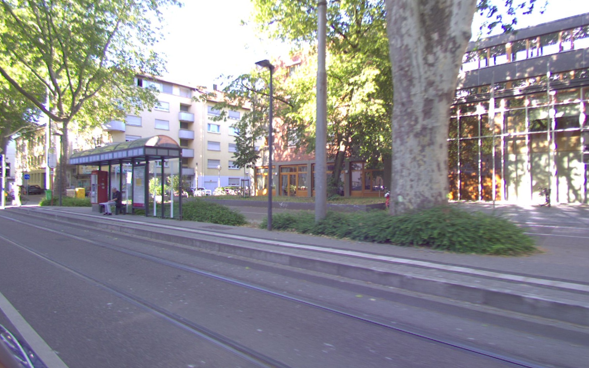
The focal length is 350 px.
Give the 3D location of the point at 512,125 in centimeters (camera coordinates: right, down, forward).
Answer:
(1461, -378, 2306)

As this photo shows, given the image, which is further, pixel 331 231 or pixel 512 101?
pixel 512 101

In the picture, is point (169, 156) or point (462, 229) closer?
point (462, 229)

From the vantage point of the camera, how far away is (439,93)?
6.58 metres

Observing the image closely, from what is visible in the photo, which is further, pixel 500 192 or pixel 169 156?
pixel 500 192

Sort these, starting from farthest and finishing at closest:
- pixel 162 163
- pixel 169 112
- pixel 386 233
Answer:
pixel 169 112, pixel 162 163, pixel 386 233

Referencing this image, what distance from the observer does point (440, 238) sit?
632 cm

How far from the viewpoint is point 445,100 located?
21.7ft

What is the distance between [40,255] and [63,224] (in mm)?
6449

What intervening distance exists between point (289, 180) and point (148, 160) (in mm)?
19350

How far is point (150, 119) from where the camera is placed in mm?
49367

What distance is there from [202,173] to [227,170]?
4667 millimetres

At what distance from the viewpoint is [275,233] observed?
9.18m

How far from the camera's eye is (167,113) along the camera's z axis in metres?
51.4

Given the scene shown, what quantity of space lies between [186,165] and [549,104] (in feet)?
154

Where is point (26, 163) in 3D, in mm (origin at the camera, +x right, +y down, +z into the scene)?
(-58048, -4454, 75210)

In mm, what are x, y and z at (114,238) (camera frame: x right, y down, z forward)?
(-5242, 1554, 10114)

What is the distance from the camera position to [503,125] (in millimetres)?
22832

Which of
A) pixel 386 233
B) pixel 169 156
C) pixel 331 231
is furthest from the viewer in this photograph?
pixel 169 156

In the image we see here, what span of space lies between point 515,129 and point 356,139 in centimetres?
1054

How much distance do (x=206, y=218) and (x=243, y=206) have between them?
9.80m

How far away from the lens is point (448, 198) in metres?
7.10

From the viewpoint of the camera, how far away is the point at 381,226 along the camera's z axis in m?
7.17
